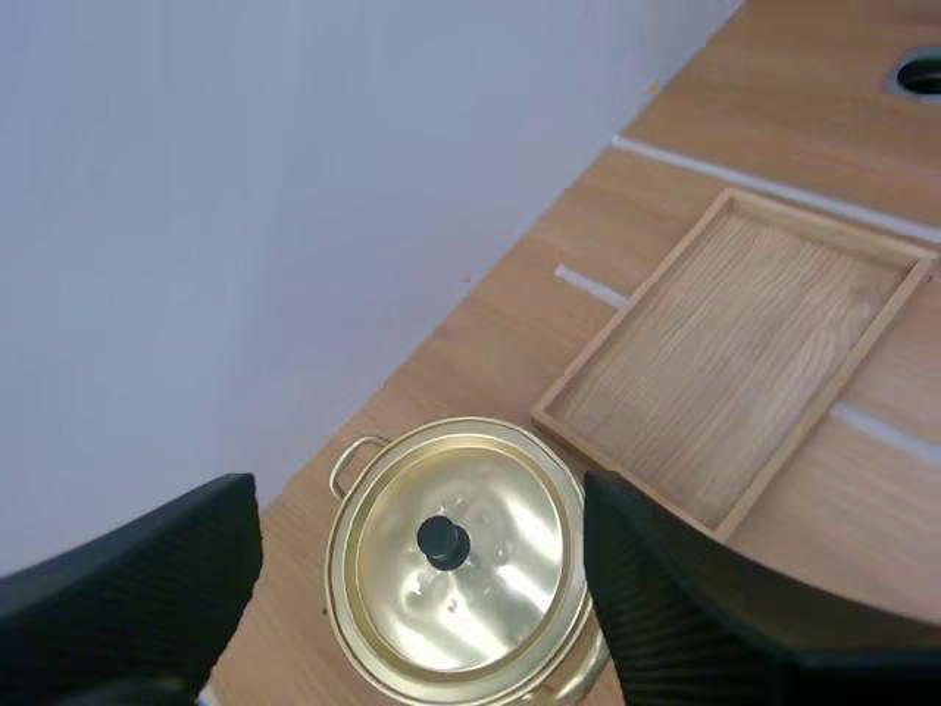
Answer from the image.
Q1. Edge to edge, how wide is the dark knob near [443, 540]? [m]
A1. 0.032 metres

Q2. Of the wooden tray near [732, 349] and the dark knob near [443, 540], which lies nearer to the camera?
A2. the dark knob

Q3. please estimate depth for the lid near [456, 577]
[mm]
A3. 335 millimetres

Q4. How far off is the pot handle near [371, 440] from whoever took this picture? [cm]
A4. 39.8 centimetres

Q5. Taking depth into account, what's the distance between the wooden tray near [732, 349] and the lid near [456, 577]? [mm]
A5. 258 millimetres

